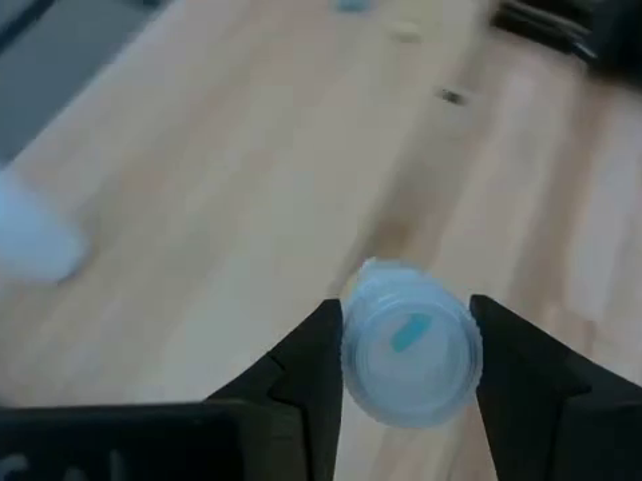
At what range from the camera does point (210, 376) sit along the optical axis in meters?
0.207

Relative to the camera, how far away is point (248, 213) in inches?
9.39

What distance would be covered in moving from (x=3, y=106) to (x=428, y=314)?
55.36 inches

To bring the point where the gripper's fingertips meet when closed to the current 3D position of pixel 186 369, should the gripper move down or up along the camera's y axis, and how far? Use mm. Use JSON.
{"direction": "down", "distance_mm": 40}

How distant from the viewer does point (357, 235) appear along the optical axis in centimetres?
23.2

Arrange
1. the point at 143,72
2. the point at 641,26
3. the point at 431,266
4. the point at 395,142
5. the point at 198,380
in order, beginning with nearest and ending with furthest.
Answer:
the point at 198,380
the point at 395,142
the point at 143,72
the point at 431,266
the point at 641,26

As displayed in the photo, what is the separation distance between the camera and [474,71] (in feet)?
1.499

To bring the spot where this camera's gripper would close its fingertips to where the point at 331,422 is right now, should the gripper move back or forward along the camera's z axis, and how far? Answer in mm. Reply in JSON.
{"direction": "back", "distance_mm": 24}

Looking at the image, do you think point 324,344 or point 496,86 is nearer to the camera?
point 324,344

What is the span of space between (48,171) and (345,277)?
0.567 feet

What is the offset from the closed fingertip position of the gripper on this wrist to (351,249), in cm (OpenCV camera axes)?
(-0.4, -1.6, 12.2)

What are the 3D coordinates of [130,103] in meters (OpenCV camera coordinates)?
(-0.112, -0.081, 0.266)

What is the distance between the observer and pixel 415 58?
0.278 metres

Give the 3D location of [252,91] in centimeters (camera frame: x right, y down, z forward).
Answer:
(-4.1, -9.1, 26.9)

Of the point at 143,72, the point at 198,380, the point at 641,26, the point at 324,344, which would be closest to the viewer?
the point at 324,344

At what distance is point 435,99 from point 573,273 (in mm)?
220

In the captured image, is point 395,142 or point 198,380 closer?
point 198,380

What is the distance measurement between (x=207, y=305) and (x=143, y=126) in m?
0.116

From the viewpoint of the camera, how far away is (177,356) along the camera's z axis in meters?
0.211

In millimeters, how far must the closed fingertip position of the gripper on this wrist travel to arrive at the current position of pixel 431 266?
279

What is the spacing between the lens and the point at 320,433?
7.5cm

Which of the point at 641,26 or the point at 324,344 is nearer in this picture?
the point at 324,344

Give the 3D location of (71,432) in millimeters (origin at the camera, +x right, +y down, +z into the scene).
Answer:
(-20, 16, 37)

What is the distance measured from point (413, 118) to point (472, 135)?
19.4 cm

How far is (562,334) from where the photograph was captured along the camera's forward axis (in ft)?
1.143

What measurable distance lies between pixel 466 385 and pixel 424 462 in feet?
0.883

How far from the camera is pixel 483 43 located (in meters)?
0.471
